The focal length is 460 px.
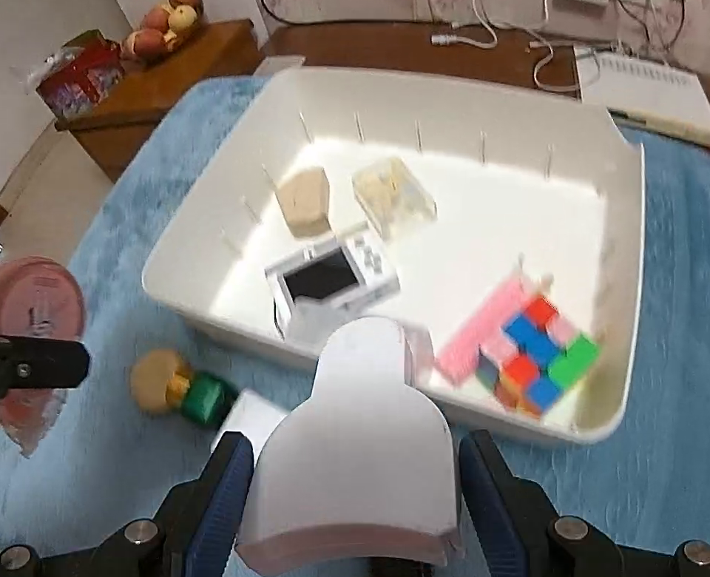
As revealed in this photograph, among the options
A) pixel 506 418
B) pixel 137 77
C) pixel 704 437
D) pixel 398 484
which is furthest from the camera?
pixel 137 77

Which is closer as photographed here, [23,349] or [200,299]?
[23,349]

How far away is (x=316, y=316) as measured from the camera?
0.27 m

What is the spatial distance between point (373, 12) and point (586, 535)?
4.139 feet

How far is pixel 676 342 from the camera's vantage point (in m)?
0.27

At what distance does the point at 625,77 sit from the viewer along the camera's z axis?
2.517 ft

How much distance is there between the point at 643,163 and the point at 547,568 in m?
0.28

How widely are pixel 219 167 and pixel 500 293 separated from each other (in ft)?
0.75

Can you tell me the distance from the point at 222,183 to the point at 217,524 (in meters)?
0.30

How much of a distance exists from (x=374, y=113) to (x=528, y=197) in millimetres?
150

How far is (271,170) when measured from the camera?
394 millimetres

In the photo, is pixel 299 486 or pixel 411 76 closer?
pixel 299 486

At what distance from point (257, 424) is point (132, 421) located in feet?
0.42

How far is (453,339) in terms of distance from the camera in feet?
0.97

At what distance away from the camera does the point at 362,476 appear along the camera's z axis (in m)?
0.10

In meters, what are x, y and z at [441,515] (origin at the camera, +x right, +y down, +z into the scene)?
(0.019, 0.048, 0.088)

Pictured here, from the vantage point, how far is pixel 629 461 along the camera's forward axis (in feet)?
0.79

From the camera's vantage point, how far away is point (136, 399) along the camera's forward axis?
321 mm

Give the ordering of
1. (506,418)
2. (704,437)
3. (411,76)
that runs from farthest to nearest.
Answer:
1. (411,76)
2. (704,437)
3. (506,418)

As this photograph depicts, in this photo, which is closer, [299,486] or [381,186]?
[299,486]

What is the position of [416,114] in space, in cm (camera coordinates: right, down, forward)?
(5.2, -14.8, 36.5)

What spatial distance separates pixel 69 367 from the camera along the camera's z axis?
14.2 centimetres

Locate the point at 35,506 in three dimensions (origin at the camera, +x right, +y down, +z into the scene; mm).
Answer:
(-287, 188, 300)
